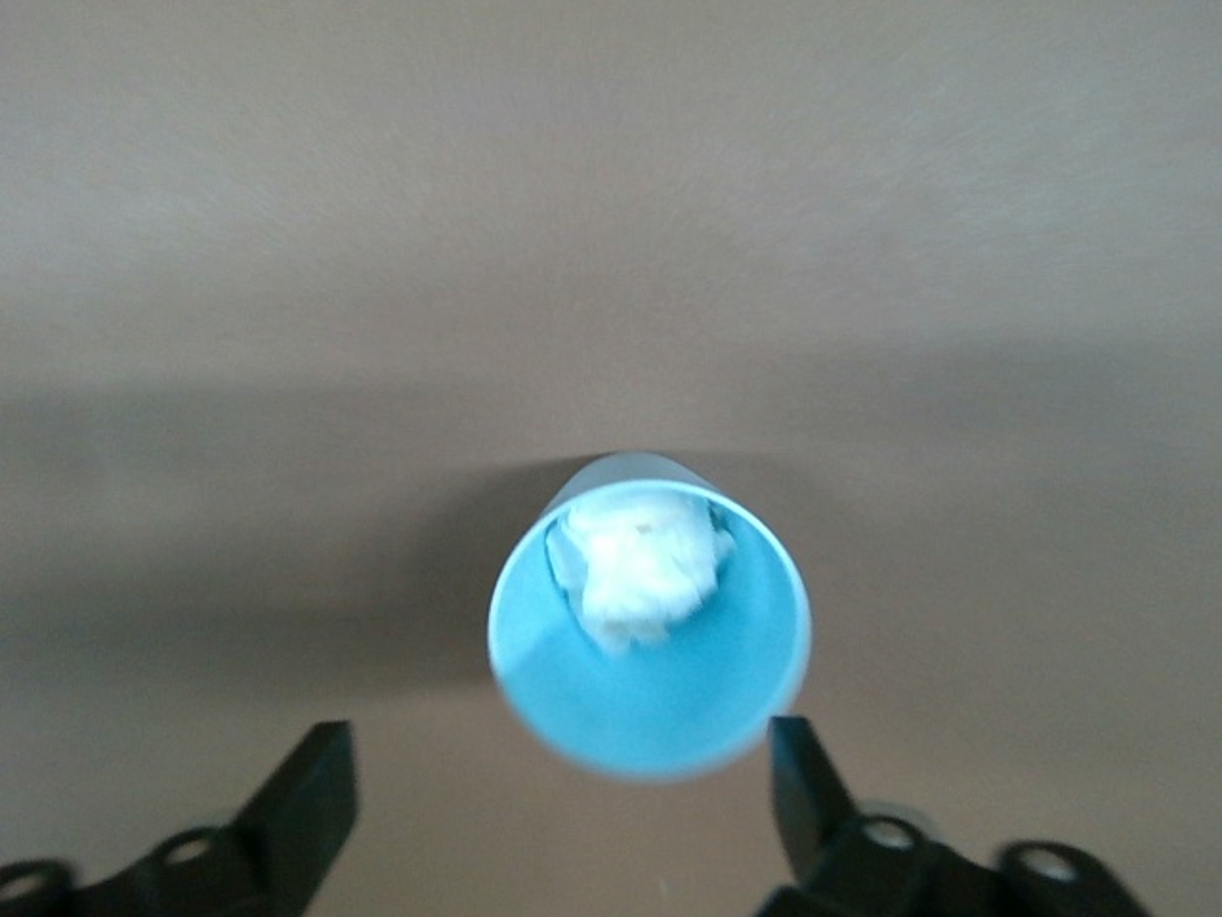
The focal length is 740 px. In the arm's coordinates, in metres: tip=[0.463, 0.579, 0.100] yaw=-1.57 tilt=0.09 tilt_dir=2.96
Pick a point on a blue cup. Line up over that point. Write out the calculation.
Blue cup: at (669, 711)
Where the gripper would land: (582, 605)
Error right in the image ~ 0.026 m
Error up in the image ~ -0.018 m
Image right, in the arm's axes = (cos(yaw), sin(yaw)) = (cos(-1.57), sin(-1.57)) = (0.001, -1.000)
Image up, in the arm's axes = (-sin(yaw), cos(yaw)) = (1.000, 0.001)
Move = error right * image right + error up * image up = 0.026 * (0.001, -1.000) + (-0.018) * (1.000, 0.001) = (-0.018, -0.026) m
Goal = tip + move = (0.463, 0.579) + (-0.018, -0.026) = (0.445, 0.553) m
Length of the move = sqrt((-0.018)**2 + (-0.026)**2) = 0.032 m
Lined up before the move (within 0.02 m)? 0.032 >= 0.02, so no
